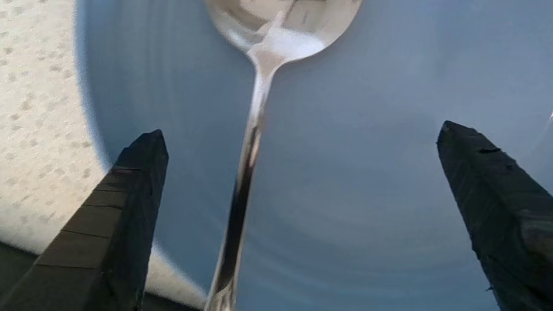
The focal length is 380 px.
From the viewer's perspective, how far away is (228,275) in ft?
0.416

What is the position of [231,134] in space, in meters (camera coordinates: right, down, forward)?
(-0.017, -0.008, 0.136)

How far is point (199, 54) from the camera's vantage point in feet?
0.425

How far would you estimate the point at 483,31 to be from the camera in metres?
0.128

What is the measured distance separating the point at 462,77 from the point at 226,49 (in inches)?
3.21

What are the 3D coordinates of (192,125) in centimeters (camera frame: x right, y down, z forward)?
(-3.0, -1.1, 13.4)

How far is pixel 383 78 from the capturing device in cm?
13.2

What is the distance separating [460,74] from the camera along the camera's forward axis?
0.131 m

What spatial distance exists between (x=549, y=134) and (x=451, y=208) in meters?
0.041

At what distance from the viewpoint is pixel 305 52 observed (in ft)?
0.396

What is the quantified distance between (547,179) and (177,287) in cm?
14.6

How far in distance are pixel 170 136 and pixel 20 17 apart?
6.8 centimetres

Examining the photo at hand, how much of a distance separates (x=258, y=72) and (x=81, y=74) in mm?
54

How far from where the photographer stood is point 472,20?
12.7cm

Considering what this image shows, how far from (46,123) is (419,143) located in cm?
13.8

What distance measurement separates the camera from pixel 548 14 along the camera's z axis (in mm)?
126

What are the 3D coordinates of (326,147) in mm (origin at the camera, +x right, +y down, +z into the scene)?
(18, -3, 139)

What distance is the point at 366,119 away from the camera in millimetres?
136
